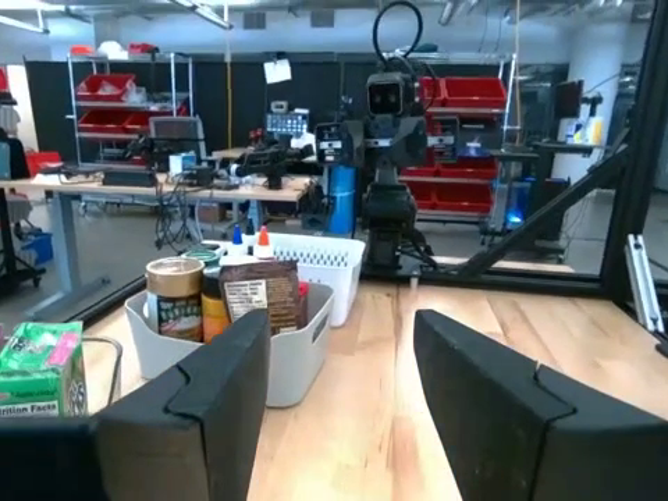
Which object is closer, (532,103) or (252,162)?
(252,162)

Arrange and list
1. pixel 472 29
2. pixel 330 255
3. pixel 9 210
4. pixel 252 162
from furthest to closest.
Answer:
pixel 472 29 > pixel 9 210 > pixel 252 162 > pixel 330 255

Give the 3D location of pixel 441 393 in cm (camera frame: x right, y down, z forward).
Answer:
(2.1, 2.8, 9.1)

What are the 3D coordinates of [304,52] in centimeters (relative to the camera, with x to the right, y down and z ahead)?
(-31.8, -206.4, 468.7)

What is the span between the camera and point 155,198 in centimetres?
218.3

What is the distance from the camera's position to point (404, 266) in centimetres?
78.5

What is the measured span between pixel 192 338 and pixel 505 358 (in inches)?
16.48

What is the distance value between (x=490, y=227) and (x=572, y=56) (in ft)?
5.694

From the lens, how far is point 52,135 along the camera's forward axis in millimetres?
4735

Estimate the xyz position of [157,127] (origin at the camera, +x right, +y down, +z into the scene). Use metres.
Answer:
(-1.442, -1.007, 3.596)

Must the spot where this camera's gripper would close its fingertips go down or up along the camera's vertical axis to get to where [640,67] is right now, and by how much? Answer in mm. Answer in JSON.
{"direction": "up", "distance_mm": 282}

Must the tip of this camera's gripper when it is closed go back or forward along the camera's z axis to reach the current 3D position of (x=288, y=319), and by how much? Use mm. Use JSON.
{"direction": "forward", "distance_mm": 335}

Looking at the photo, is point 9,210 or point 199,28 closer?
point 9,210

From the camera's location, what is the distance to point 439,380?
0.092 m

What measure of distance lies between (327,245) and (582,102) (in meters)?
3.954

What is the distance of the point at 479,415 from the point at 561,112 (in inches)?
175.92

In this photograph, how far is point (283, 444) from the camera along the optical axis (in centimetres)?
37.2

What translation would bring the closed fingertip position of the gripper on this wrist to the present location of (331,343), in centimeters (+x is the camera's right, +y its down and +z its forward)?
(-0.6, 9.3, 44.2)

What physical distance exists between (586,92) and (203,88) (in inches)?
145.72

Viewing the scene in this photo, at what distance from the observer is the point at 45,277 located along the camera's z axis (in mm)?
3031

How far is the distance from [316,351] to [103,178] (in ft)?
7.137

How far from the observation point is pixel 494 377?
7.1cm

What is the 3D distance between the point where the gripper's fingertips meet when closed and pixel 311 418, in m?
0.326

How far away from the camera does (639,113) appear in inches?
26.41

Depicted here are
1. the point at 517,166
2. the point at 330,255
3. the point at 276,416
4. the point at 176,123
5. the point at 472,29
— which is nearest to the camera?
the point at 276,416

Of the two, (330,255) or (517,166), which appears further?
(517,166)

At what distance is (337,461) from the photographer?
1.169ft
